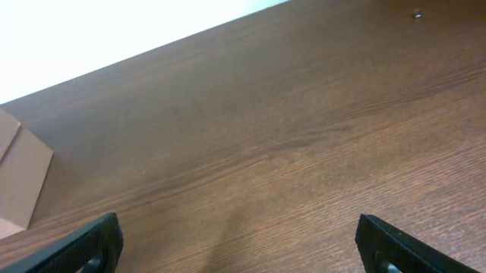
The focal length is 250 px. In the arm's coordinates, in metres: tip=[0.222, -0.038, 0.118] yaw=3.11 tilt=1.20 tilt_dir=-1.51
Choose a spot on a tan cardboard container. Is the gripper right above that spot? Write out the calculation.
Tan cardboard container: at (26, 155)
Where the gripper would land: below the image
Offset right in the image ~ -0.315 m
Offset up in the image ~ 0.161 m
Image right, in the arm's axes = (cos(yaw), sin(yaw)) = (cos(3.11), sin(3.11)) = (-1.000, 0.032)
Image up, in the arm's axes = (-sin(yaw), cos(yaw)) = (-0.032, -1.000)
Move = offset right * image right + offset up * image up = -0.315 * (-1.000, 0.032) + 0.161 * (-0.032, -1.000) = (0.310, -0.171) m
Goal = tip + move = (0.222, -0.038) + (0.310, -0.171) = (0.532, -0.209) m
Distance to move = sqrt(0.310**2 + (-0.171)**2) = 0.354 m
Lined up (within 0.02 m)? 0.354 >= 0.02, so no
